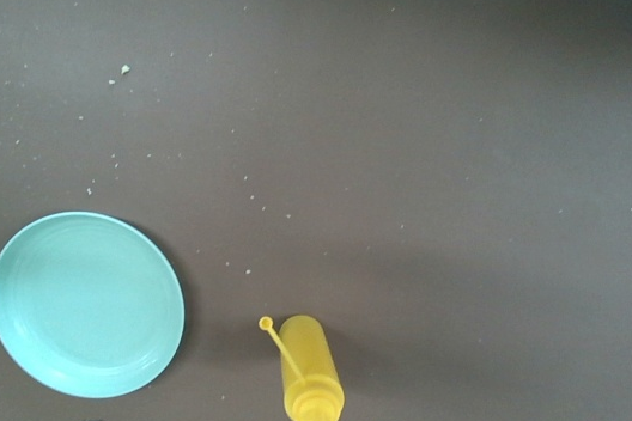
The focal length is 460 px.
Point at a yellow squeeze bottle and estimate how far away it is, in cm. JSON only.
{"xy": [313, 389], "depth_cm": 35.3}
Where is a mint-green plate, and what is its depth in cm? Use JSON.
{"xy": [86, 300], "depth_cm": 48.5}
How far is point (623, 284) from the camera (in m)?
0.483
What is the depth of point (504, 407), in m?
0.517
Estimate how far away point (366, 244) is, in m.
0.475
